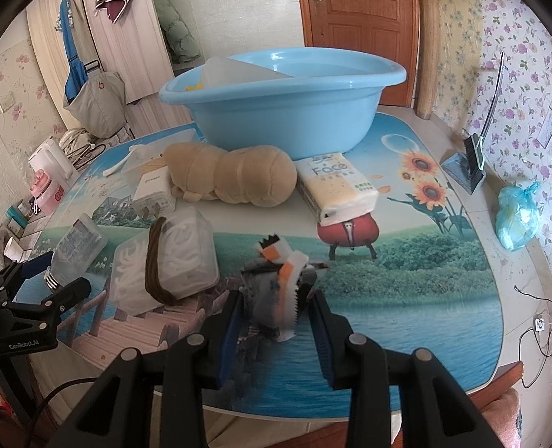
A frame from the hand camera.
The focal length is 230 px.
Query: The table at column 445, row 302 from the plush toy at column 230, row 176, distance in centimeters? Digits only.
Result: 16.5
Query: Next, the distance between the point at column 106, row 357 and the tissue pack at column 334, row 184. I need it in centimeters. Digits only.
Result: 20.7
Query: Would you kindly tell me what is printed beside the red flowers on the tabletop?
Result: The flowers printed on the tabletop are orange rather than red, and there are green leaves beside them.
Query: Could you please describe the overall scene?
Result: A dark gripper is reaching over a table with a colourful painted-style surface, with a small dark and orange item by its fingertips. Several objects sit on the table, including a large light blue basin, a tan rounded item and some pale packages. Behind it are a wooden door, patterned curtains or walls, and assorted household things.
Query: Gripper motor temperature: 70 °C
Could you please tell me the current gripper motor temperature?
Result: It is 70 °C.
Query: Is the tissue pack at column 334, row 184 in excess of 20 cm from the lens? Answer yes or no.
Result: No
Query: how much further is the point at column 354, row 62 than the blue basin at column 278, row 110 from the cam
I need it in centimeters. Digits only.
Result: 8.6
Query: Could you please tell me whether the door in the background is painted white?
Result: No, it is brown.
